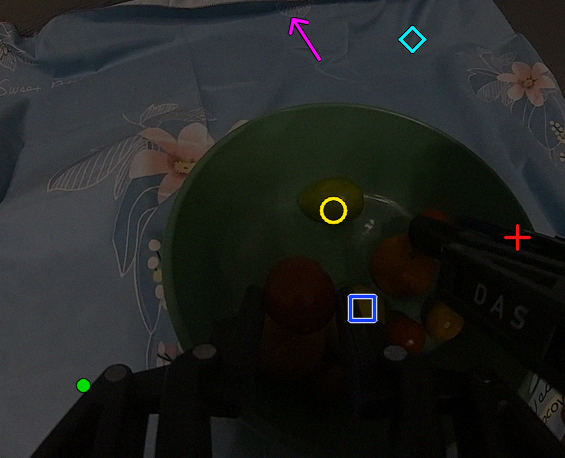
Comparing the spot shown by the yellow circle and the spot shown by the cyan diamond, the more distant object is the spot shown by the cyan diamond.
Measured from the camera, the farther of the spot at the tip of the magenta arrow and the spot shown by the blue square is the spot at the tip of the magenta arrow.
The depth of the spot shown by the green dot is 14.6 centimeters.
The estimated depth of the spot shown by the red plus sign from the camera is 11.6 centimeters.
